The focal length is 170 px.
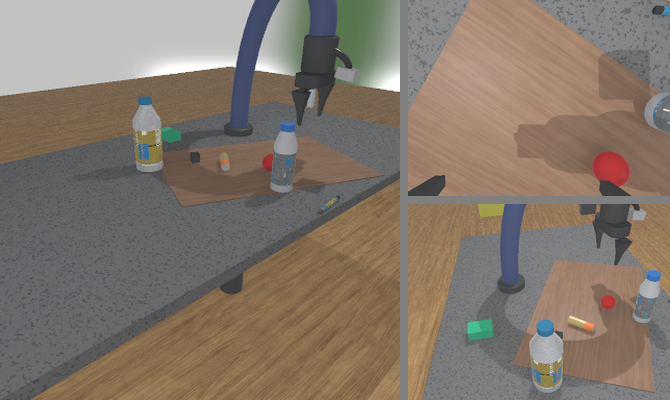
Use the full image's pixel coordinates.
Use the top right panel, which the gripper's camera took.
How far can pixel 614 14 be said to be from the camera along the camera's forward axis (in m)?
0.200

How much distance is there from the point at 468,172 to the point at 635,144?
21.5 cm

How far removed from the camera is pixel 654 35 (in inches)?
8.09

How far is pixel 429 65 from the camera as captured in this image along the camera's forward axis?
0.638 feet

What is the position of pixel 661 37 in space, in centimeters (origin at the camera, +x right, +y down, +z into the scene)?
(13.8, -6.8, 20.6)

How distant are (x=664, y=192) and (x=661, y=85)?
14.1 cm

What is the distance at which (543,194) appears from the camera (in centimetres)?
22.2

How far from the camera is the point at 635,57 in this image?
0.681ft

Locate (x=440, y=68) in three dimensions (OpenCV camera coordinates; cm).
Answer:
(-11.5, -3.5, 19.3)

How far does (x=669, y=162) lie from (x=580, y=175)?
0.371 feet

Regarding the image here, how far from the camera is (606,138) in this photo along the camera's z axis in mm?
217

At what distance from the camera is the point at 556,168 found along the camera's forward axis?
8.59 inches

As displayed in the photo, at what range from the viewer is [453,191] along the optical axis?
0.214m

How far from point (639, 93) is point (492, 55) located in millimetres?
178
